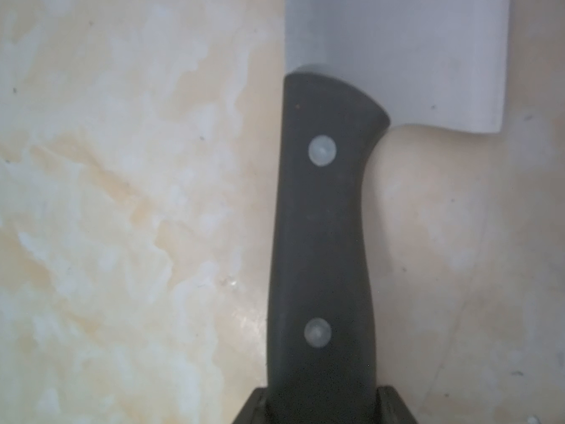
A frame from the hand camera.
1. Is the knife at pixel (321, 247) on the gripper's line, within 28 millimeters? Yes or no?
No.
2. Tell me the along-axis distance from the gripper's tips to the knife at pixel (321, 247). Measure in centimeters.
0.7
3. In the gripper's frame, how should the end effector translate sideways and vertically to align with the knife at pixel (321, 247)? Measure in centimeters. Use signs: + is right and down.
[-0.1, -4.7]
